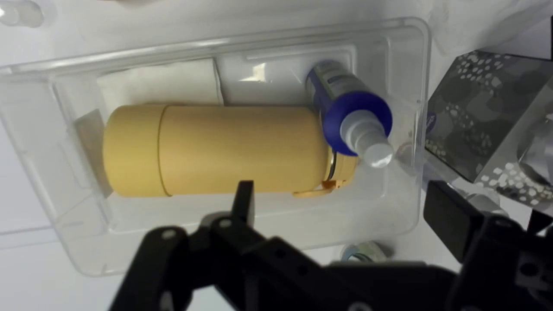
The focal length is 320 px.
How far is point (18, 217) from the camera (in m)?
0.387
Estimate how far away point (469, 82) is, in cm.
31.9
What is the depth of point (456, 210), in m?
0.131
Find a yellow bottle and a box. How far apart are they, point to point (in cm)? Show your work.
Yellow bottle: at (183, 149), depth ≈ 28.1 cm
Box: at (490, 100), depth ≈ 28.7 cm
Difference across the image ≈ 28.0 cm
Depth difference = 28.7 − 28.1 = 0.6 cm
Straight-line distance = √(difference across the image² + depth difference²) = √(28.0² + 0.6²) = 28.0 cm
